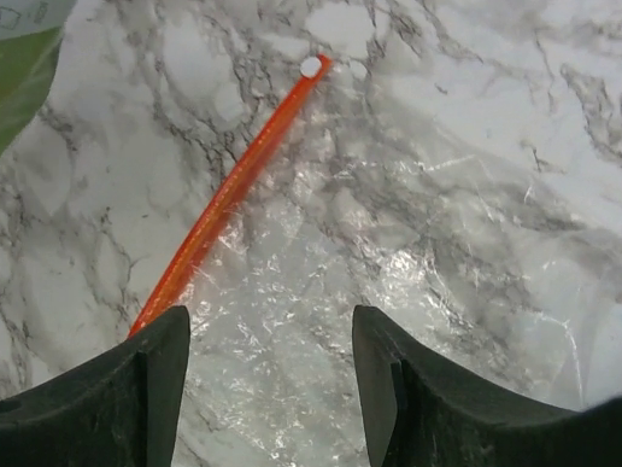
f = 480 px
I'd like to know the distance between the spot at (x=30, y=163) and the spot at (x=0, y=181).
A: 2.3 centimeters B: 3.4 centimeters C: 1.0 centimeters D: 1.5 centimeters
B
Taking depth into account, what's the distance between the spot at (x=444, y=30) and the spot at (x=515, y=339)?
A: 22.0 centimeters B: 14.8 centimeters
A
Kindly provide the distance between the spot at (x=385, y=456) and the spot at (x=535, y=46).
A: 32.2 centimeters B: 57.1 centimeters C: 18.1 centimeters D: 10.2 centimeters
A
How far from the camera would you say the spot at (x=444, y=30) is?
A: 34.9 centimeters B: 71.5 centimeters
A
